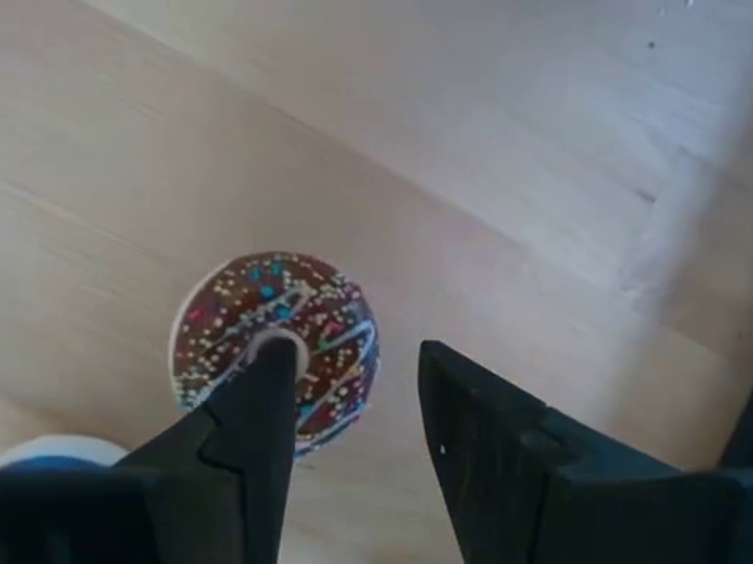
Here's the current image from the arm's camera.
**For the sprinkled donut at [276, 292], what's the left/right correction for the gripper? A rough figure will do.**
left 0.02 meters

